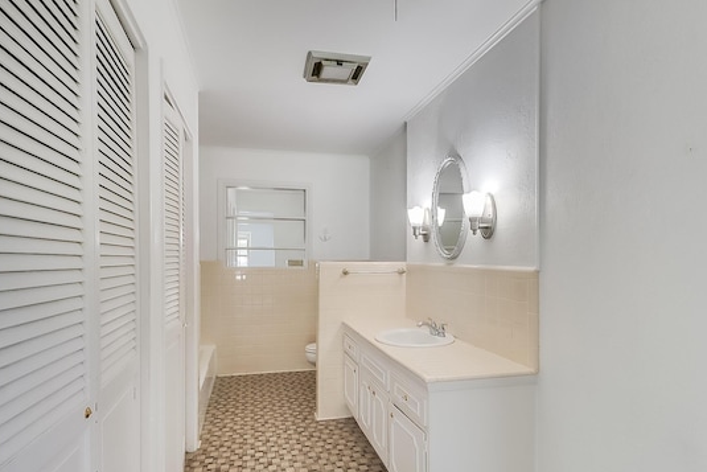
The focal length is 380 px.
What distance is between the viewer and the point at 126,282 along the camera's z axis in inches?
49.1

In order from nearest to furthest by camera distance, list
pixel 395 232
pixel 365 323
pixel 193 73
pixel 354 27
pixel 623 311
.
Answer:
pixel 623 311
pixel 354 27
pixel 193 73
pixel 365 323
pixel 395 232

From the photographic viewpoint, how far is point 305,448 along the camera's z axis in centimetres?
249

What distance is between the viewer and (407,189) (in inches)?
126

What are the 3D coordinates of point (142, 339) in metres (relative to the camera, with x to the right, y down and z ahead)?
(-0.78, 0.38, 1.36)

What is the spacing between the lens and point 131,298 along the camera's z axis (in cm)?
129

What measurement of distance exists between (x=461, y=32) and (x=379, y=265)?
1.72 metres

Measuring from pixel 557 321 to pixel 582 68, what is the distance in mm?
1033

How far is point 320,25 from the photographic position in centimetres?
191

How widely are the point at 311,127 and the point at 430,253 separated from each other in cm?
159

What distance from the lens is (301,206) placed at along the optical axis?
435 centimetres

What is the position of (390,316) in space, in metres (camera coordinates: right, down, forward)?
(0.30, 0.66, 3.06)

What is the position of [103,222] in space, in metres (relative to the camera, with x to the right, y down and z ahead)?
(-0.72, -0.04, 1.09)

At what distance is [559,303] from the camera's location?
1.61 m

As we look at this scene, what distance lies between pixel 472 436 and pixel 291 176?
10.8 feet

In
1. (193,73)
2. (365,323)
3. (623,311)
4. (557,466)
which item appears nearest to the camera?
(623,311)

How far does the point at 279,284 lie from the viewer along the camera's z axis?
4.16 meters

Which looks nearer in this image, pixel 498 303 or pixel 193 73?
pixel 498 303

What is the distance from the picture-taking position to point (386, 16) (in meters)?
1.83

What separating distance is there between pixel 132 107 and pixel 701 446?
2.10 m

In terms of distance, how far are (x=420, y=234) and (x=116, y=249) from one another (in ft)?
6.97

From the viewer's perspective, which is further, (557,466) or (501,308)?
(501,308)

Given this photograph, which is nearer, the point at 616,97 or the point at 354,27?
the point at 616,97
